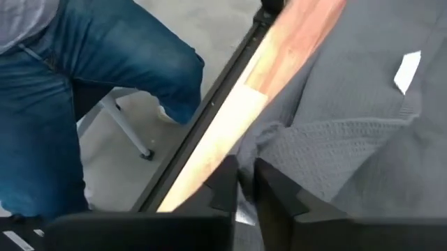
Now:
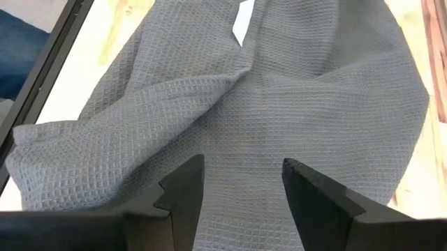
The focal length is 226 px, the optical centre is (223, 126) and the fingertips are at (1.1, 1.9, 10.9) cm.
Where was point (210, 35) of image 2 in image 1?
[371, 83]
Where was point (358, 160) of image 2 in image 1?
out of view
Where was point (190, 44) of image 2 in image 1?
[352, 89]
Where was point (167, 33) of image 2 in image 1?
[332, 77]
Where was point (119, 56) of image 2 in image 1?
[284, 90]
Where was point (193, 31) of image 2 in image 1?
[356, 77]
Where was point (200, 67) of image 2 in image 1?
[361, 109]
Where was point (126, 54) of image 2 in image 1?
[291, 89]
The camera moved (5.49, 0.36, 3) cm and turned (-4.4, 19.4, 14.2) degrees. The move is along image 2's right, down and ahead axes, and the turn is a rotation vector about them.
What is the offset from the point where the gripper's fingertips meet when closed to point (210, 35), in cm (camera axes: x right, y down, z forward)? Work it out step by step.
Match in image 1: (371, 83)
Lens distortion: small
Corrected for the turn = (371, 83) rotated by (4.4, -19.4, -14.2) degrees = (266, 49)
Disparity in x = 266 - 210 = 56 px
Pixels from centre = 266 - 223 = 43 px
Depth = (focal length · move right - pixels from centre · move ahead) / disparity = (226 · 5.49 - 43 · 3) / 56 = (1240.74 - 129) / 56 = 1111.74 / 56 = 19.9 cm
Right of the camera = (x - centre x) · depth / focal length = (210 - 223) · 19.9 / 226 = -1.1 cm
Down from the camera = (y - centre y) · depth / focal length = (35 - 126) · 19.9 / 226 = -8.0 cm
From the fingertips = (right, down, depth) - fingertips = (-1.1, -8.0, 19.9) - (1.1, 1.9, 10.9) = (-2.2, -9.9, 9.0) cm
Between the fingers? no
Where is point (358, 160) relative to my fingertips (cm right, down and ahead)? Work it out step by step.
Match in image 1: out of view, so can't triangulate
Depth by eye ≈ 17.4 cm
Right of the camera = (x - centre x) · depth / focal length = (358 - 223) · 17.4 / 226 = 10.4 cm
Down from the camera = (y - centre y) · depth / focal length = (160 - 126) · 17.4 / 226 = 2.6 cm
From the fingertips = (right, down, depth) - fingertips = (10.4, 2.6, 17.4) - (1.1, 1.9, 10.9) = (9.3, 0.7, 6.5) cm
Between the fingers? no
